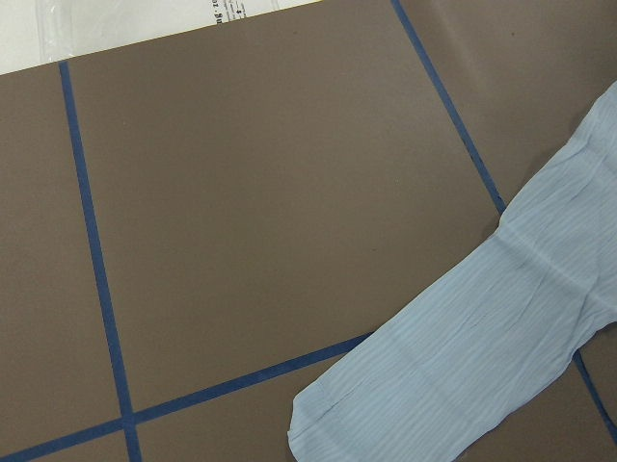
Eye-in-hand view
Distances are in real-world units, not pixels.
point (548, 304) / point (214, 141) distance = 0.375 m.
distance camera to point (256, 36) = 0.532 m.
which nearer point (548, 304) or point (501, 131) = Point (548, 304).
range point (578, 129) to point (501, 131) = 0.087 m.
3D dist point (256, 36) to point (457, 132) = 0.259 m.
